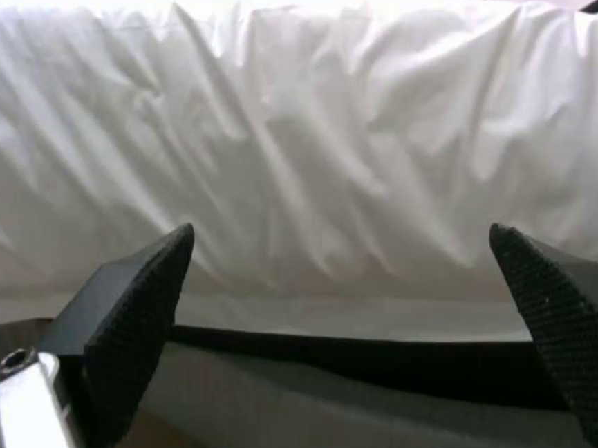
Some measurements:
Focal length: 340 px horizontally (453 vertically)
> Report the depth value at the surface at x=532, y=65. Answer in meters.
0.278
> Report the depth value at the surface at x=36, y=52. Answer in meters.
0.349
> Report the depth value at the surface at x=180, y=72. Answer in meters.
0.327
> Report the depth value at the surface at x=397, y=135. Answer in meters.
0.292
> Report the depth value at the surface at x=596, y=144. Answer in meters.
0.268
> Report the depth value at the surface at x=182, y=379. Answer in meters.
0.490
